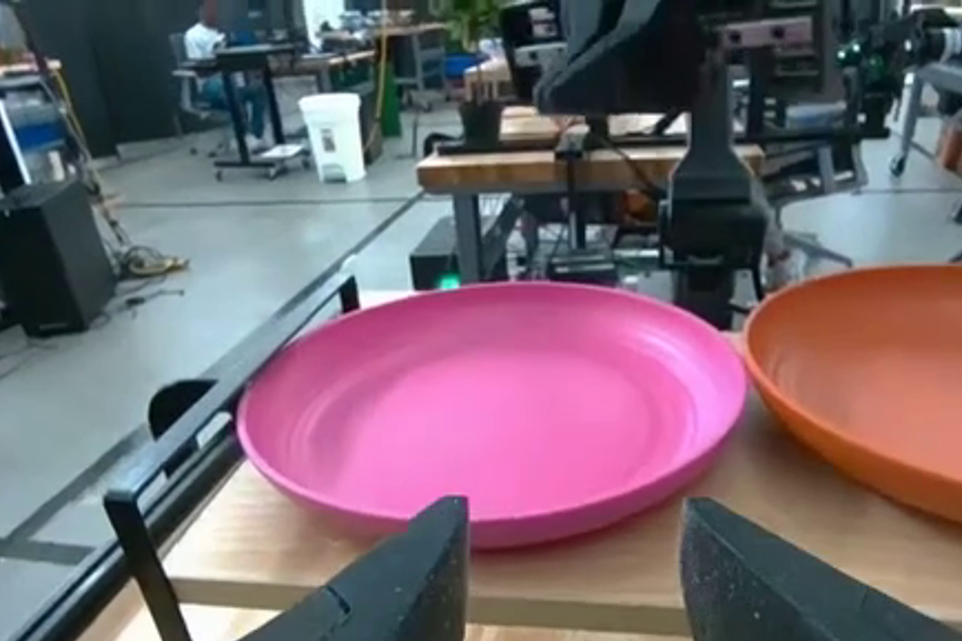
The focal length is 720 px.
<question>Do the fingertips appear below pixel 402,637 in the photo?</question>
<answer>no</answer>
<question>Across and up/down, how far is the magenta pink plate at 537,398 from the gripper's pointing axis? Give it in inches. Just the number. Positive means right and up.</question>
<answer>(-0.1, -1.8)</answer>
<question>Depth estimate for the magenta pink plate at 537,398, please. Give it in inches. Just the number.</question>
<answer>12.1</answer>
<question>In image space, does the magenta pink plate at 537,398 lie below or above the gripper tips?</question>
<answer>above</answer>
